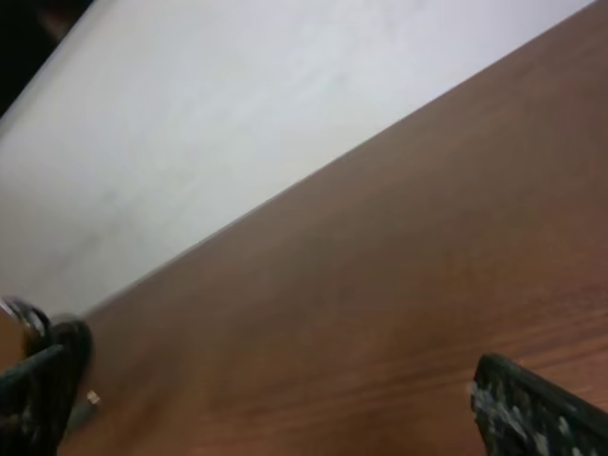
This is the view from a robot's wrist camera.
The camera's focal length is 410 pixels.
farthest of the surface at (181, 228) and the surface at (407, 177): surface at (181, 228)
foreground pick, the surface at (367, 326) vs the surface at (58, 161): surface at (367, 326)
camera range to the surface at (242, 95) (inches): 23
